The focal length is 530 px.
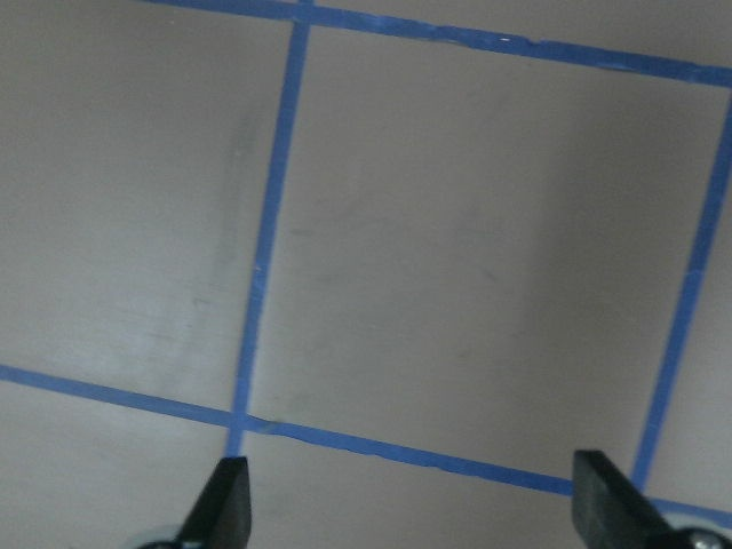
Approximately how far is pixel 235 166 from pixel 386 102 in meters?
0.093

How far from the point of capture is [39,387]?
1.094 feet

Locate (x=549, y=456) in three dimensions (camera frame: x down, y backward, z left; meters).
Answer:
(0.107, -0.310, -0.106)

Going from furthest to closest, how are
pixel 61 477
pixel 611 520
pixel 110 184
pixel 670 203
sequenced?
pixel 61 477, pixel 110 184, pixel 670 203, pixel 611 520

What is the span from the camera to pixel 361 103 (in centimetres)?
29.6

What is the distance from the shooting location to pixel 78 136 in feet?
1.023

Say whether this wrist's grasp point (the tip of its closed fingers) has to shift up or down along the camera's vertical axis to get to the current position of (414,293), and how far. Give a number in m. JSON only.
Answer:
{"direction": "up", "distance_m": 0.047}

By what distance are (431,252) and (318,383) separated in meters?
0.103

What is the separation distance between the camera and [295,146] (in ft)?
0.990

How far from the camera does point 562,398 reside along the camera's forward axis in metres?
0.306

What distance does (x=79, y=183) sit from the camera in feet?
1.034

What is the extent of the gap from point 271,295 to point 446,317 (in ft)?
0.338

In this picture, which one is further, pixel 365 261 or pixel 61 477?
pixel 61 477

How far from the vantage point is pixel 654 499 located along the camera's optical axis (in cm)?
30.8

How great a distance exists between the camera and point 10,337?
0.331m

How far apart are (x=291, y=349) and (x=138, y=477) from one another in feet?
0.429

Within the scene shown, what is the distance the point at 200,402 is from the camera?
0.325m

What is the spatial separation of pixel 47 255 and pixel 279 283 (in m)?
0.144

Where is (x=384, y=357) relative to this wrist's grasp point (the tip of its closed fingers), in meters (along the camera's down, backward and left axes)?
(-0.009, -0.152, 0.002)

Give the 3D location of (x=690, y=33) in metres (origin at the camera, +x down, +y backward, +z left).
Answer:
(-0.126, -0.277, -0.169)

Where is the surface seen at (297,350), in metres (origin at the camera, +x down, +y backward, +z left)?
(0.045, -0.316, 0.042)

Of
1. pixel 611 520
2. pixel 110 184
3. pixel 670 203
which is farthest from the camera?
pixel 110 184

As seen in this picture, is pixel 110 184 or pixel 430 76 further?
pixel 110 184

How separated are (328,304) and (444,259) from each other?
0.072 metres

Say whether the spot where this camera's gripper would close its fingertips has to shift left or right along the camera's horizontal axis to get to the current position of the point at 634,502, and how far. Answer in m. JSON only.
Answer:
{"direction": "right", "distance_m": 0.046}

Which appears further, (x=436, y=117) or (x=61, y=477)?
(x=61, y=477)

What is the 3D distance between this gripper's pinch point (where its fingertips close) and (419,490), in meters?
0.176
